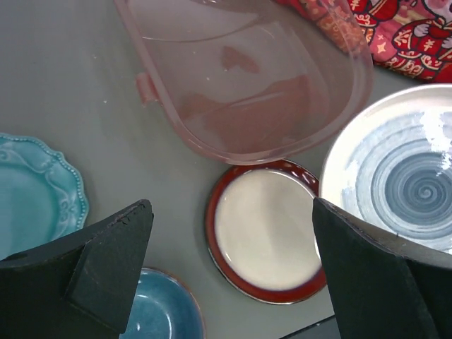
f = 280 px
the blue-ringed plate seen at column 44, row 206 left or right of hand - Left.
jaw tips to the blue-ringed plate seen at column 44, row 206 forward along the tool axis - 9.5 cm.
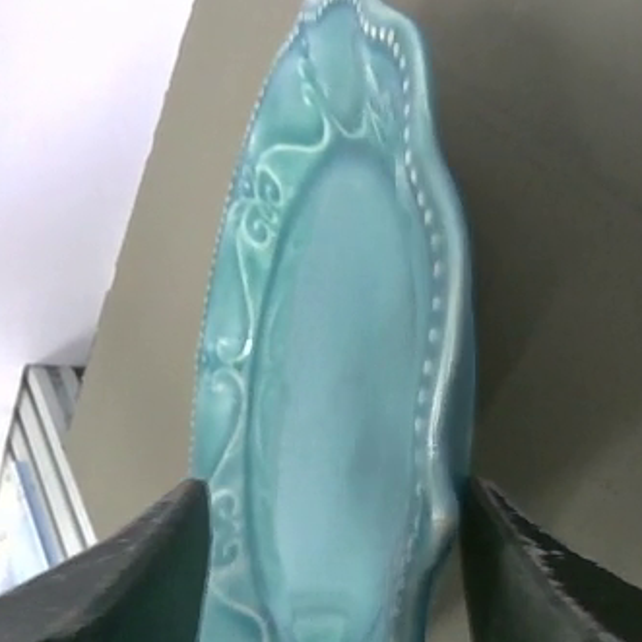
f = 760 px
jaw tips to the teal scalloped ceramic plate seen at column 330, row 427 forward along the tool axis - 4.2 cm.
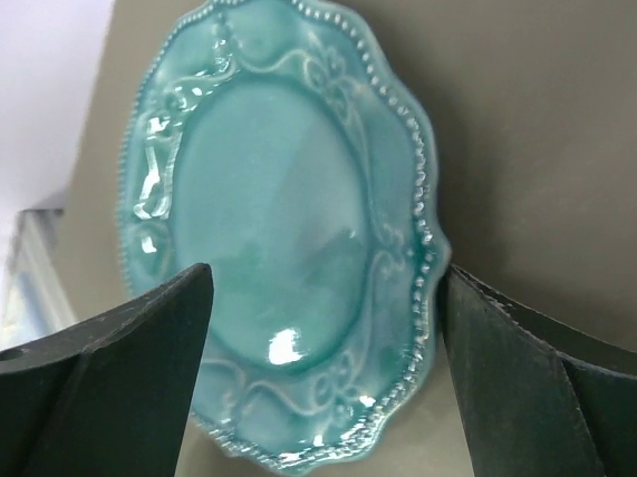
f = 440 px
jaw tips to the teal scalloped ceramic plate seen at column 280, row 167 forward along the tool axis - 5.8 cm.
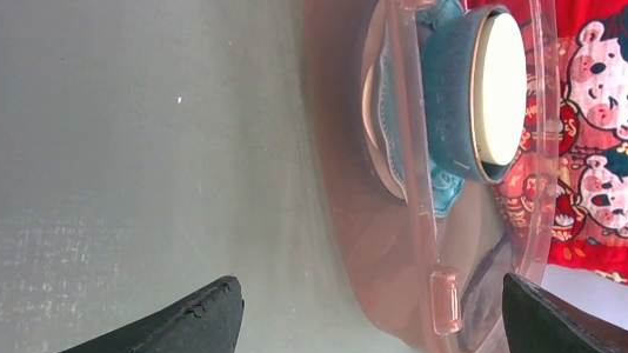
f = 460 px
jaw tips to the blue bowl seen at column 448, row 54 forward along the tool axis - 22.1 cm.
